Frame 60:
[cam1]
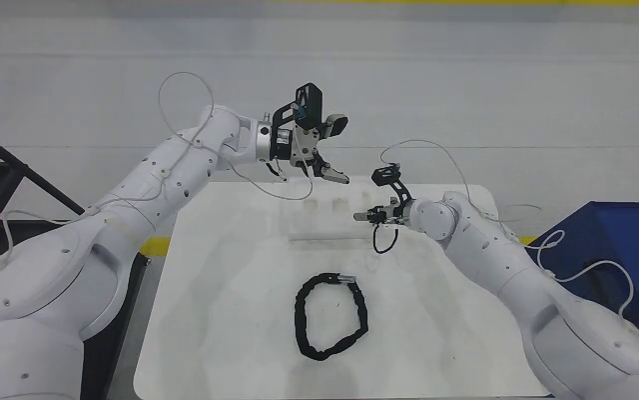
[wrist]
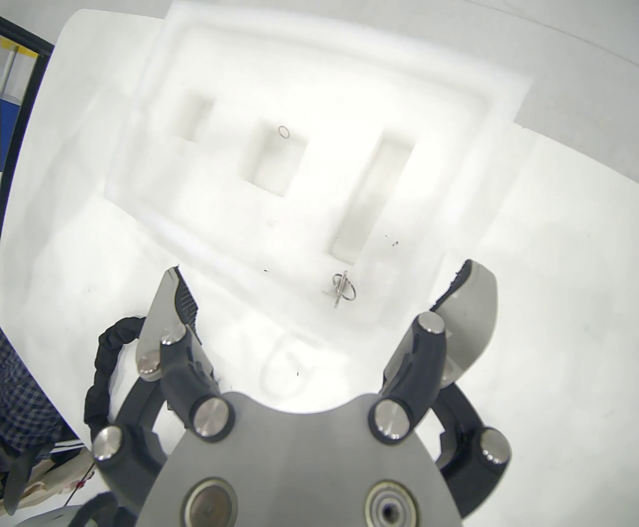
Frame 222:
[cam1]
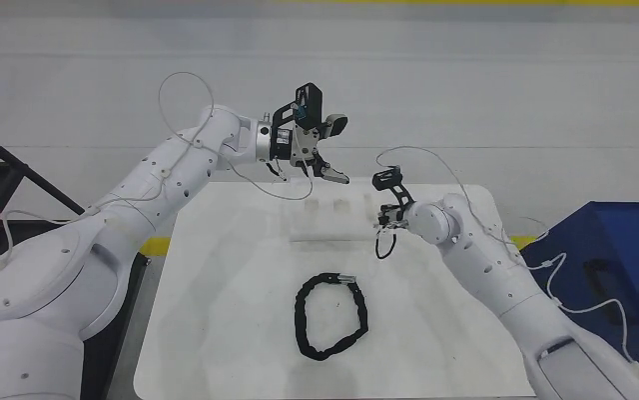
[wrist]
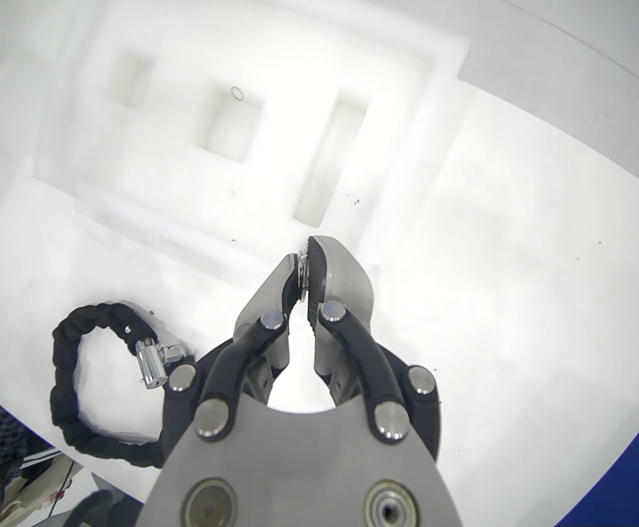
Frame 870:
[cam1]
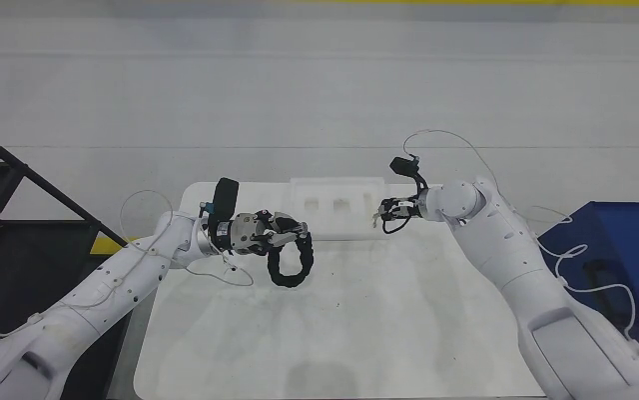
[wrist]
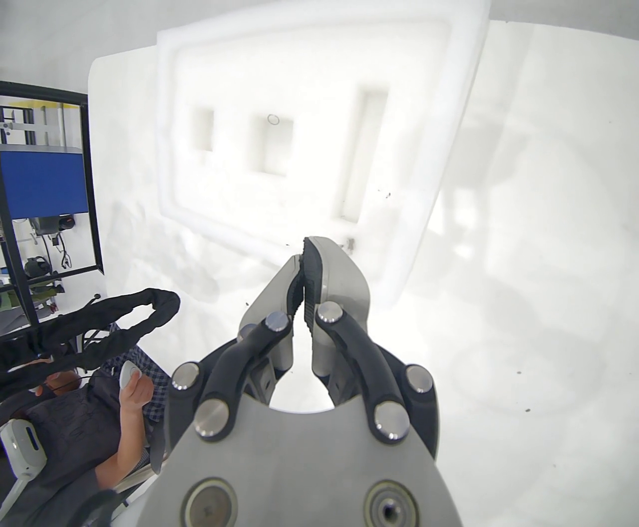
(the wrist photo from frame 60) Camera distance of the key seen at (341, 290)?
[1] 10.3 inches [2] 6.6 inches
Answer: 2
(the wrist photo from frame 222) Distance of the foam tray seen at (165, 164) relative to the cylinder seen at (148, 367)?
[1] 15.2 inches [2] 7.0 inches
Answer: 2
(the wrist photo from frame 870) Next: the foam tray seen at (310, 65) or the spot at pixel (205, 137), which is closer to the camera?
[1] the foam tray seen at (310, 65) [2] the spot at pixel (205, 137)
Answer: 1
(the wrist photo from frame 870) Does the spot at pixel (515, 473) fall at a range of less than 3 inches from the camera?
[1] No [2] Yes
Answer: 1
